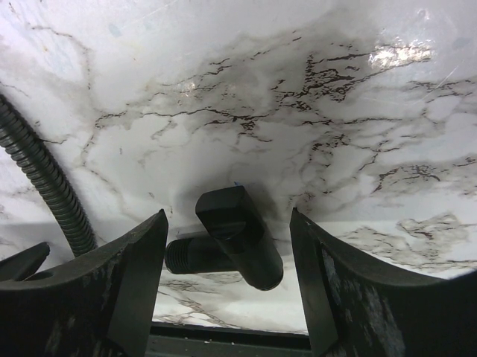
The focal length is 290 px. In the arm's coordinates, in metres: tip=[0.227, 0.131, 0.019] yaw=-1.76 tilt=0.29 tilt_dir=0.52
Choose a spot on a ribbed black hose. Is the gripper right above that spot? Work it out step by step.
Ribbed black hose: pixel (20, 141)
Going straight down, the gripper lands at: (228, 218)
Error right in the image ≈ -0.103 m
Error up in the image ≈ 0.036 m
Image right, in the arm's axes = (cos(yaw), sin(yaw)) = (cos(-1.76), sin(-1.76)) = (-0.188, -0.982)
Image up, in the arm's axes = (-sin(yaw), cos(yaw)) = (0.982, -0.188)
Move = error right × image right + error up × image up = -0.103 × (-0.188, -0.982) + 0.036 × (0.982, -0.188) = (0.055, 0.094) m
Goal = tip + move = (0.227, 0.131) + (0.055, 0.094) = (0.282, 0.225) m
Distance to move = √(0.055² + 0.094²) = 0.109 m
Lined up (within 0.02 m)? 0.109 ≥ 0.02, so no
